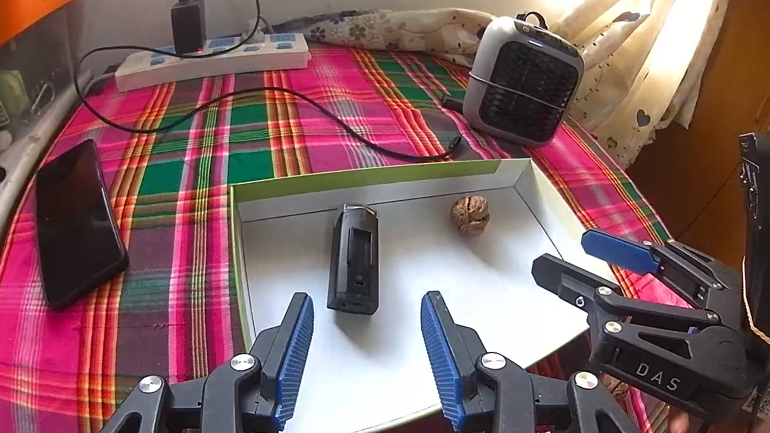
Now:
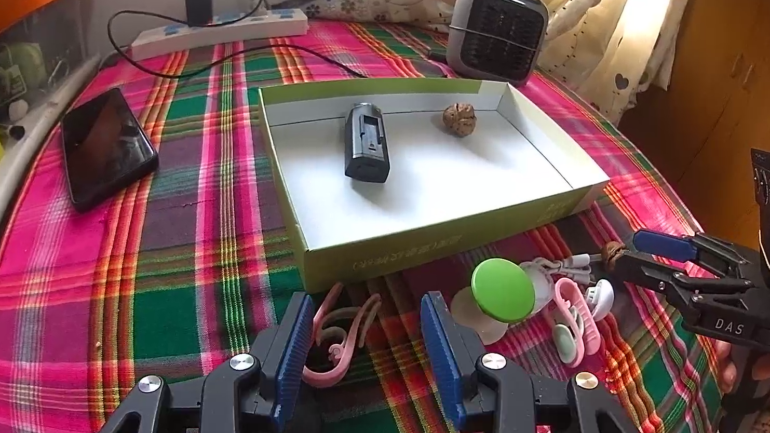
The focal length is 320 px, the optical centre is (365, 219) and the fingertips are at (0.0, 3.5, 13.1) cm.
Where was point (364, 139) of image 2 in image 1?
[350, 269]
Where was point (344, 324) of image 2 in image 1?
out of view
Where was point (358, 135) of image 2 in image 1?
[345, 260]
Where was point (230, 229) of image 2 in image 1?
[203, 366]
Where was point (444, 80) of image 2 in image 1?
[456, 161]
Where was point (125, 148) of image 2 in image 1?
[95, 234]
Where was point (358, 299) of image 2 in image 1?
out of view
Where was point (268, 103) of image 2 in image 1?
[242, 200]
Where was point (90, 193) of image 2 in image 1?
[62, 295]
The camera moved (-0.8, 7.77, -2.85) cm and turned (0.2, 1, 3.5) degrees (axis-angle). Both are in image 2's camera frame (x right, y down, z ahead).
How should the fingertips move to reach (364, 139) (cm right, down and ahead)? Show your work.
Same point in image 1: (350, 269)
Lens distortion: small
With the camera's turn undone = (350, 269) rotated by (-0.2, -1, -3.5) degrees = (348, 271)
Parallax in y = 271 - 139 = 132 px
Pixels from centre = 271 - 219 = 52 px
Depth = (focal length · move down - pixels from centre · move ahead) / parallax = (320 · 7.77 - 52 · (-2.85)) / 132 = (2486.4 - (-148.2)) / 132 = 2634.6 / 132 = 20.0 cm
Right of the camera = (x - centre x) · depth / focal length = (364 - 365) · 20.0 / 320 = -0.1 cm
Down from the camera = (y - centre y) · depth / focal length = (139 - 219) · 20.0 / 320 = -5.0 cm
Offset = (right, down, depth) - fingertips = (-0.1, -5.0, 20.0) - (0.0, 3.5, 13.1) = (-0.1, -8.5, 6.9) cm
Is that point where the fingertips would close? no
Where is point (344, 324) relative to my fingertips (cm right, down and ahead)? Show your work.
Same point in image 1: out of view, so can't triangulate
Depth ≈ 13.5 cm
Right of the camera ≈ -0.9 cm
Down from the camera ≈ 4.6 cm
Offset = (right, down, depth) - fingertips = (-0.9, 4.6, 13.5) - (0.0, 3.5, 13.1) = (-0.9, 1.1, 0.4) cm
Is that point where the fingertips would close? maybe
